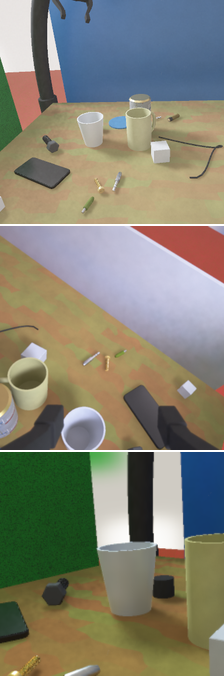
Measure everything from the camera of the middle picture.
[request] What's the additional depth of the plug located at (x=90, y=359) compared with the mug located at (x=27, y=379) (mm)?
[reply] Roughly 75 millimetres.
[request] How far is the spot at (x=16, y=431) from the bolt located at (x=106, y=362) (mm)?
[reply] 259 millimetres or so.
[request] How far is the cup located at (x=83, y=429) from me, looking through this camera (mm)?
[reply] I'd estimate 456 millimetres.
